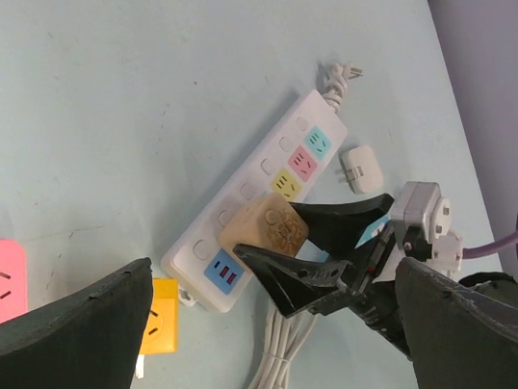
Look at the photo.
Query: Which side of the yellow cube adapter are the gripper jaws on in the image, right or left?
Result: Right.
Query: Measured from the camera, is the white power strip farther or closer than the yellow cube adapter?
Result: Farther.
Query: The yellow cube adapter stays put; if you carried the white power strip there, would you move it right or left across the image?
Result: Left.
Query: quick one: in the image, would the white power strip go down or up to get to the yellow cube adapter?
Result: Down.
